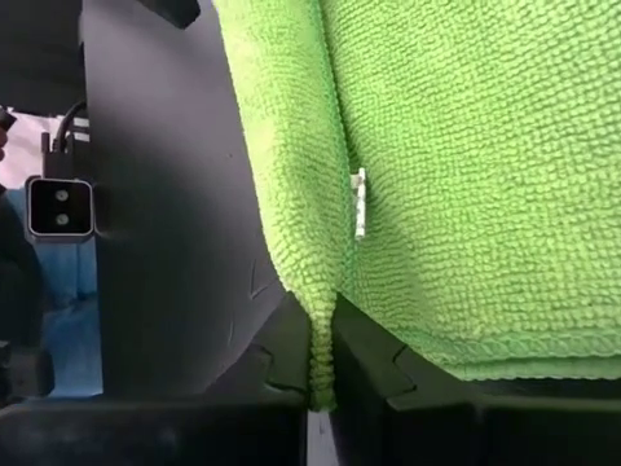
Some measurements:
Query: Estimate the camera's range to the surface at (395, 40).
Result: 12.7 centimeters
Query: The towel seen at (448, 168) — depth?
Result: 11.5 centimeters
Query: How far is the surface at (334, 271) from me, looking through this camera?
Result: 10.7 centimeters
